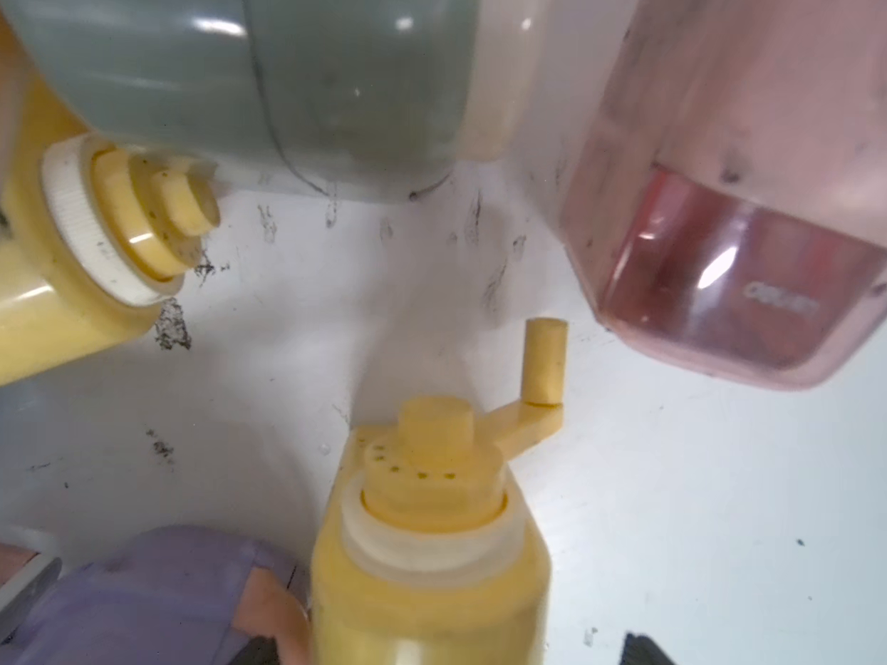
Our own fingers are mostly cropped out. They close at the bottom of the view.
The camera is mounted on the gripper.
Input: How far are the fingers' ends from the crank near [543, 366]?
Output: 6.6 centimetres in a straight line.
